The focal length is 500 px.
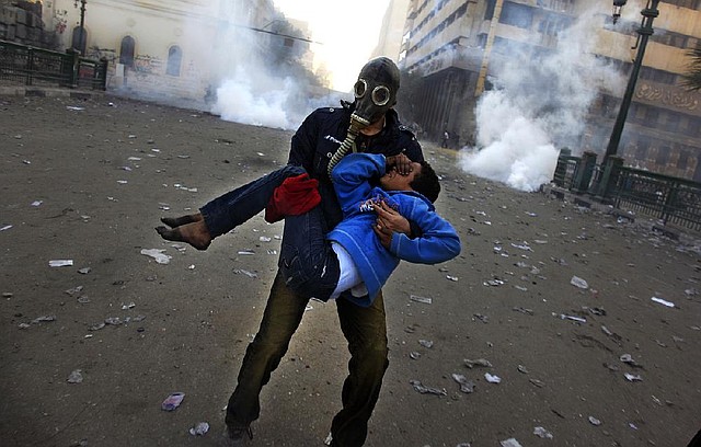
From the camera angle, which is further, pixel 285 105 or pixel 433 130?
pixel 433 130

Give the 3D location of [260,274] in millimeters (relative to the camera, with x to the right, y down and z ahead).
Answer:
(-743, 419, 4109)

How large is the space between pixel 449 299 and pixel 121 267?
2.64 meters

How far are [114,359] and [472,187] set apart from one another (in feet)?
33.1

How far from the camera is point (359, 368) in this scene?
1.90 m

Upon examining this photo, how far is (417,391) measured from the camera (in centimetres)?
280

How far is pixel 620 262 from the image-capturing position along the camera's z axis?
685cm

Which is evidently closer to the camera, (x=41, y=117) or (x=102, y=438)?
(x=102, y=438)

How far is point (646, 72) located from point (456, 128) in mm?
14712

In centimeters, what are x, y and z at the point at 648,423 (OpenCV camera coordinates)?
(172, 115, 289)

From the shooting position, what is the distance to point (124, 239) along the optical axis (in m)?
4.23

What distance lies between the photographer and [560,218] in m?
9.84

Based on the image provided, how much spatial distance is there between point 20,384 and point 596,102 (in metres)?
40.0

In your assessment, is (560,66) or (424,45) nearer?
(560,66)

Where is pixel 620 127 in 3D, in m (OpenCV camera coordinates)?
(7.19, -2.55, 13.31)

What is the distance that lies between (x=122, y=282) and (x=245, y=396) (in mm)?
1883

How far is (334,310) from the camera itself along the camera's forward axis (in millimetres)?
3727

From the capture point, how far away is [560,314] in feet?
14.4

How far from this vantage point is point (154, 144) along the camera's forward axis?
29.7 feet

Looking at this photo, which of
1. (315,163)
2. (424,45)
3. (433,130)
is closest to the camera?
(315,163)

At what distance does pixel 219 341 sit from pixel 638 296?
458 centimetres

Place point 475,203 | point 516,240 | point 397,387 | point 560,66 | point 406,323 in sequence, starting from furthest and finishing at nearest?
point 560,66
point 475,203
point 516,240
point 406,323
point 397,387

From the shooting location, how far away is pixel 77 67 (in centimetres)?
1722
